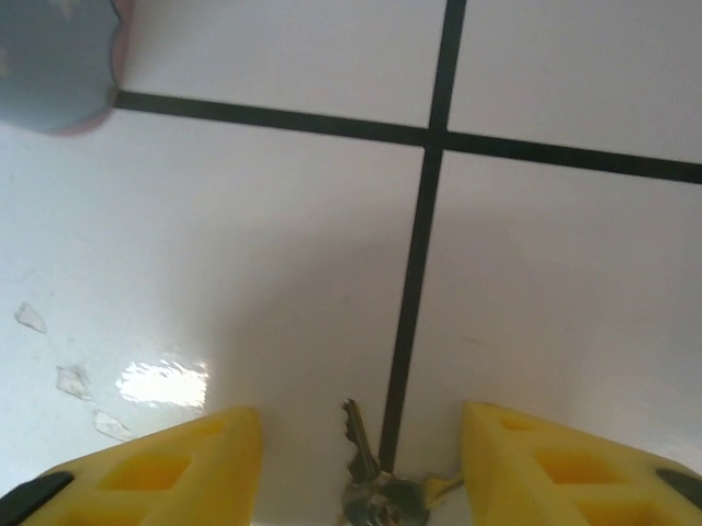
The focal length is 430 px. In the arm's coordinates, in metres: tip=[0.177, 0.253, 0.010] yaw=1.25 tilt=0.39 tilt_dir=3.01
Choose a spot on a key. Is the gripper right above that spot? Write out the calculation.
Key: pixel (369, 477)
Going straight down, the gripper lands at: (360, 422)
Gap right in the picture ~ 0.001 m
Gap up in the picture ~ -0.013 m
Picture right, in the arm's axes = (cos(yaw), sin(yaw)) = (cos(1.25), sin(1.25)) = (0.315, 0.949)
Picture up, in the arm's axes = (-sin(yaw), cos(yaw)) = (-0.949, 0.315)
Move = gap right * picture right + gap up * picture up = 0.001 * (0.315, 0.949) + (-0.013) * (-0.949, 0.315) = (0.013, -0.003) m
Target = tip + move = (0.177, 0.253) + (0.013, -0.003) = (0.190, 0.250) m
Length of the move = sqrt(0.013**2 + (-0.003)**2) = 0.013 m
Lined up (within 0.02 m)? 0.013 < 0.02, so yes
